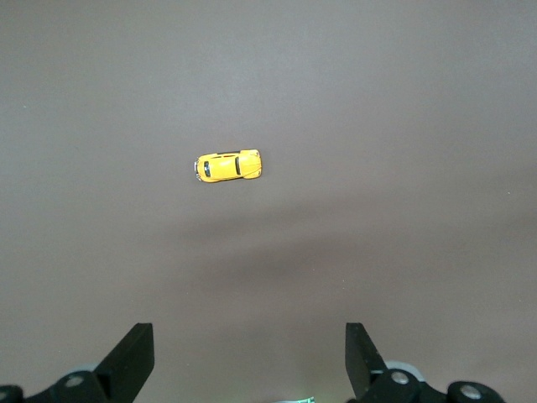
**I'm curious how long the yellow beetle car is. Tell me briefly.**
About 11.1 cm.

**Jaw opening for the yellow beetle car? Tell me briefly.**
Just about 4.4 cm.

